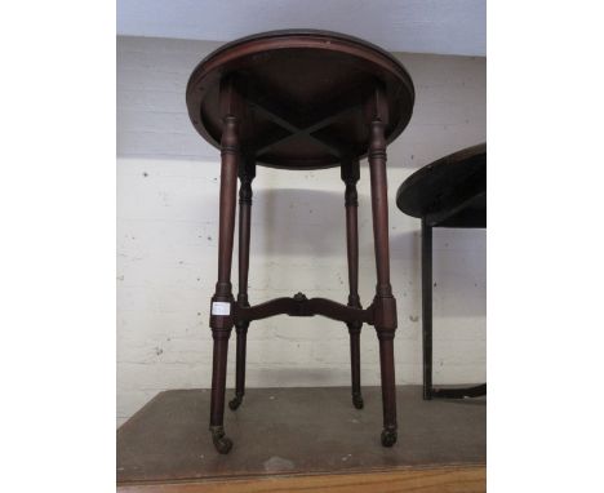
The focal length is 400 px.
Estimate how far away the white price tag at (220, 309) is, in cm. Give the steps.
Opposite edges: (211, 308), (230, 308)
True size ≈ 3.4 cm
Size in the image = 230 − 211 = 19 px
Distance = focal length × true size ÷ size in the image = 400 × 3.4 ÷ 19 = 71.6 cm
